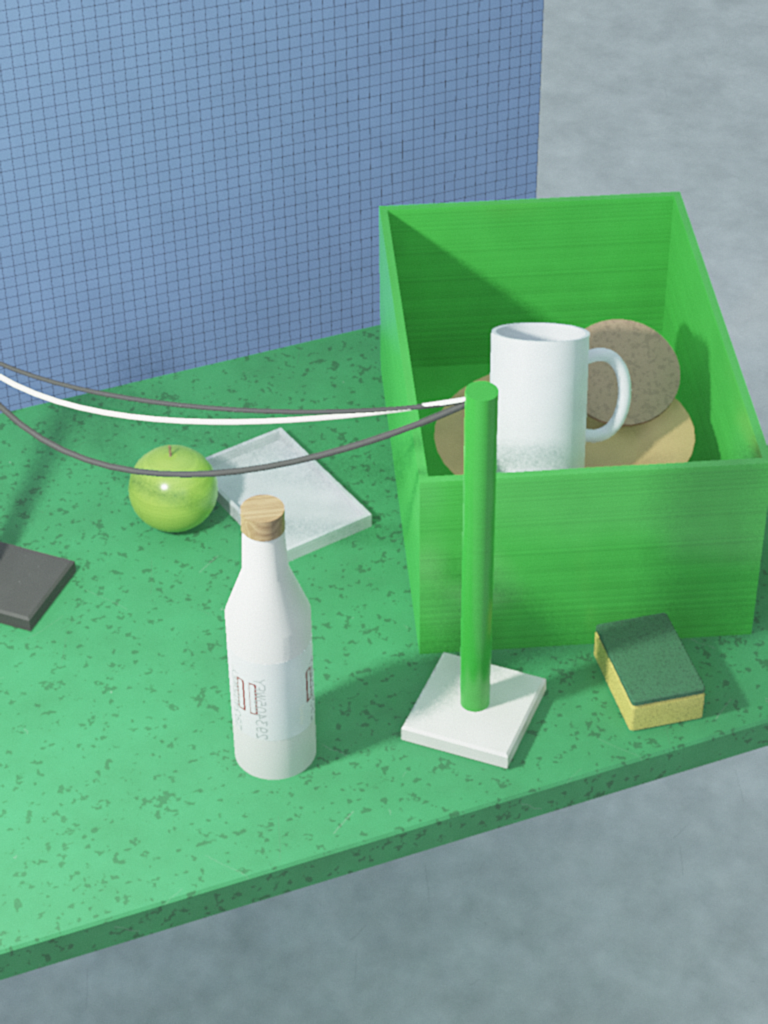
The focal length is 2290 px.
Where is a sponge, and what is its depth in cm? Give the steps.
Location: (649, 671)
Opposite edges: (611, 689), (686, 653)
Size in pixels = √((686 − 611)² + (689 − 653)²) = 83 px
Actual size ≈ 6.2 cm
Depth = focal length × actual size / size in pixels = 2290 × 6.2 / 83 = 171.1 cm
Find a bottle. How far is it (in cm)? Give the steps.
Location: (270, 651)
Opposite edges: (227, 639), (311, 634)
Size in pixels = √((311 − 227)² + (639 − 634)²) = 84 px
Actual size ≈ 5.9 cm
Depth = focal length × actual size / size in pixels = 2290 × 5.9 / 84 = 160.8 cm
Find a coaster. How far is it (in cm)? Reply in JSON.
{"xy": [642, 367], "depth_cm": 186.6}
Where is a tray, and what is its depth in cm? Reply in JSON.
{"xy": [297, 486], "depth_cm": 192.7}
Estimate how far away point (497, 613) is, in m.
1.749
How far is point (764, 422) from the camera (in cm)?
299.5
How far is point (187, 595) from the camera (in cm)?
182.5
